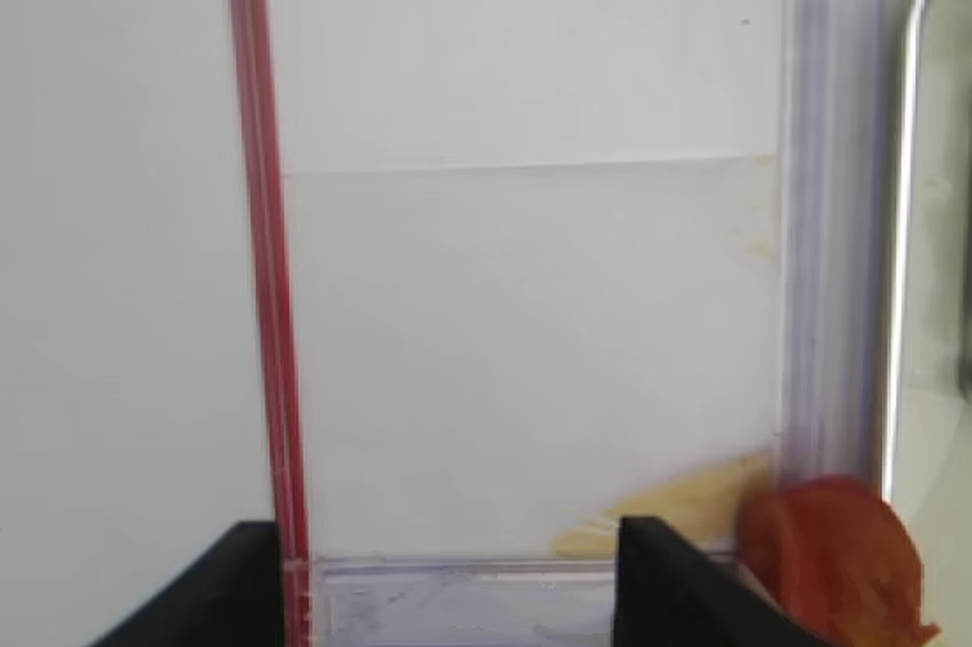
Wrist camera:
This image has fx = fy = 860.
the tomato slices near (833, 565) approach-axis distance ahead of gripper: 106 mm
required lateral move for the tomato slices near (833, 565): Right
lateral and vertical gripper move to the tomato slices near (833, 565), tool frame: 110 mm to the right, then 67 mm down
